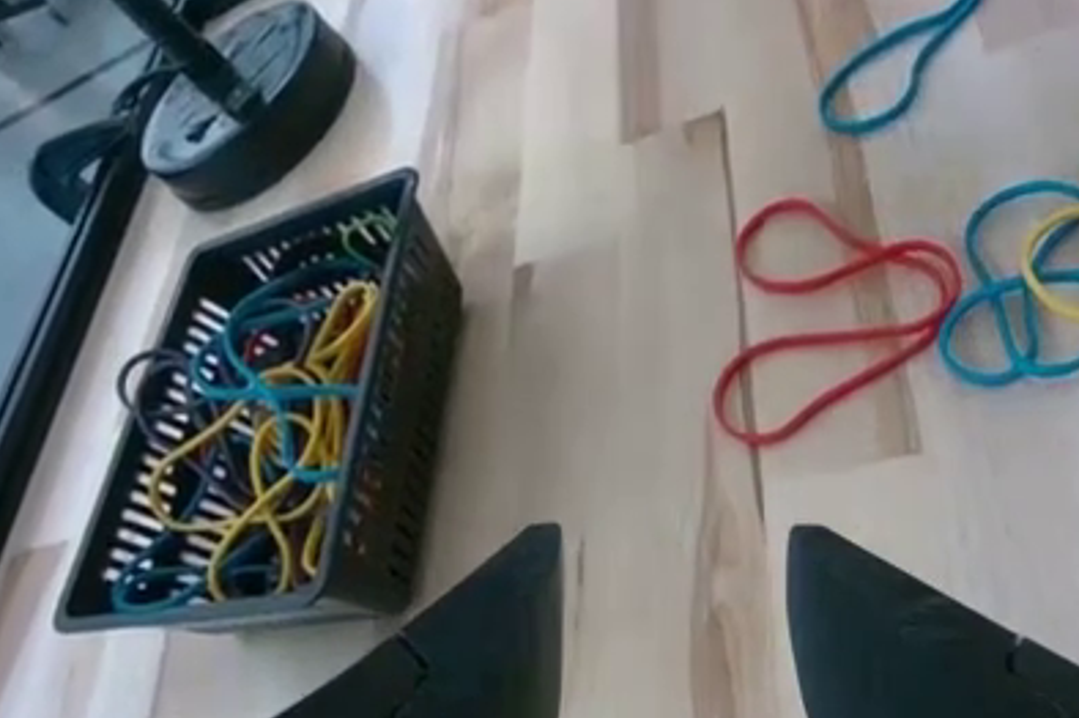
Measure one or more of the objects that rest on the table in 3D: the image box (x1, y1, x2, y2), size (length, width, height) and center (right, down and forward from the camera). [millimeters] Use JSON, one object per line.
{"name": "black plastic basket", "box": [55, 170, 463, 633], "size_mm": [160, 112, 51], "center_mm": [-83, 25, 312]}

